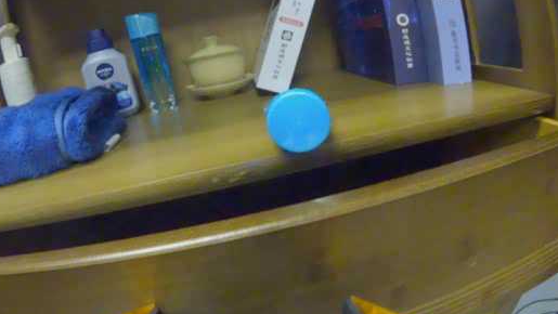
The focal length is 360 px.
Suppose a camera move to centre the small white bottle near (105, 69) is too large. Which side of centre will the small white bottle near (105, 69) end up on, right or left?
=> Right
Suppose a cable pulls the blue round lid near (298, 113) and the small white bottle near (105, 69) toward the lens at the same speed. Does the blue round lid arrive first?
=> Yes
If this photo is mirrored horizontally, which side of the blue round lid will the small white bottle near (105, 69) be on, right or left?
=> Right
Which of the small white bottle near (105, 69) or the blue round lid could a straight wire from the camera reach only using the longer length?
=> The small white bottle
